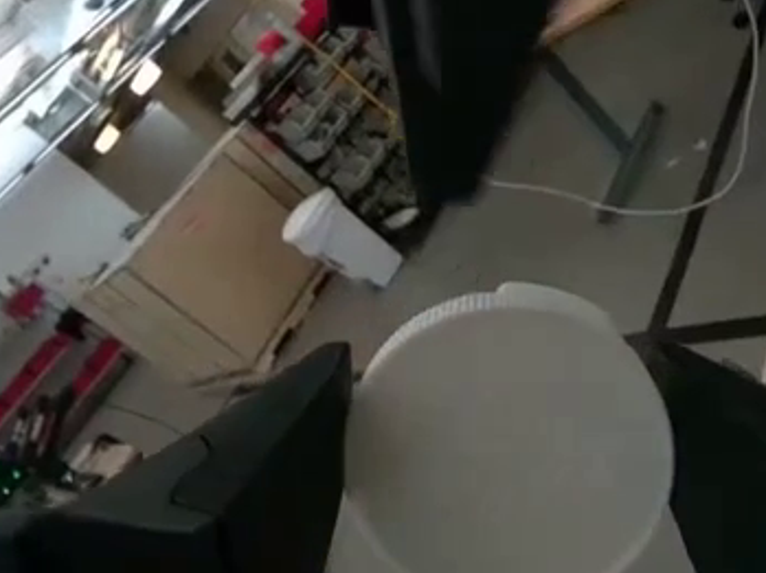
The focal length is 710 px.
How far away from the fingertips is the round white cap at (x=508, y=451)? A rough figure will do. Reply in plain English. It's 1 in.
